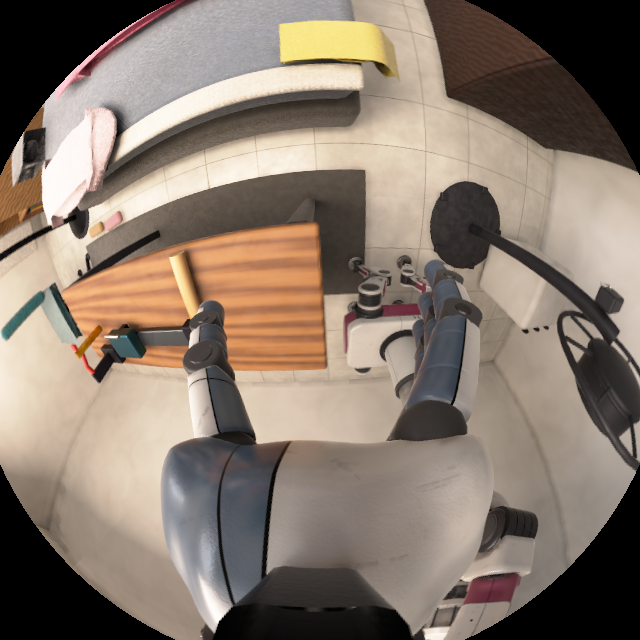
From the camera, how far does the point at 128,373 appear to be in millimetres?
1928

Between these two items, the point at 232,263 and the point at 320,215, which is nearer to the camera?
the point at 232,263

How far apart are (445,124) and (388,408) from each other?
2048mm

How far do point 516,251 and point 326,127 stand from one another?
3.594ft

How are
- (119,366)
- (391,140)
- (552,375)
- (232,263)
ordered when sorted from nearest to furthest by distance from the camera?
(232,263) → (391,140) → (552,375) → (119,366)

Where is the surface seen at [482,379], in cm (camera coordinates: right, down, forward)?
(166.1, 60.8, 165.8)

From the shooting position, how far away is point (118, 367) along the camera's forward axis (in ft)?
6.30

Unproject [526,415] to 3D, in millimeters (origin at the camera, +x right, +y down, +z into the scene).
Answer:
(1981, 916, 1180)

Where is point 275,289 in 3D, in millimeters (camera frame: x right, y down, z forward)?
(-94, -64, 438)

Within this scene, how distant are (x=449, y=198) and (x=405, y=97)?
641mm

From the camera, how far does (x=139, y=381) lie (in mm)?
1841

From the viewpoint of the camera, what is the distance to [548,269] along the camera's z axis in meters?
0.47

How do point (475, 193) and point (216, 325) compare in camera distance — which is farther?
point (475, 193)

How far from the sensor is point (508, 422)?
1.22 m

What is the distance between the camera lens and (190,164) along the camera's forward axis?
800 mm

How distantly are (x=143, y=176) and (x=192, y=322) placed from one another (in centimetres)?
144.4

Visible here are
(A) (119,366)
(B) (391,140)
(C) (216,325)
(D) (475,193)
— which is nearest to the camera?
(C) (216,325)

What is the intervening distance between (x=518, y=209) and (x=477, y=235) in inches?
23.03

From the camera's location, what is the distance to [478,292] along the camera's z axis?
131.6cm

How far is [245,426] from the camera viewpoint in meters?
0.07

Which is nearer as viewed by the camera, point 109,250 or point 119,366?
point 109,250

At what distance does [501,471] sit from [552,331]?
3.966ft

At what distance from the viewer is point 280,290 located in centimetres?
43.9
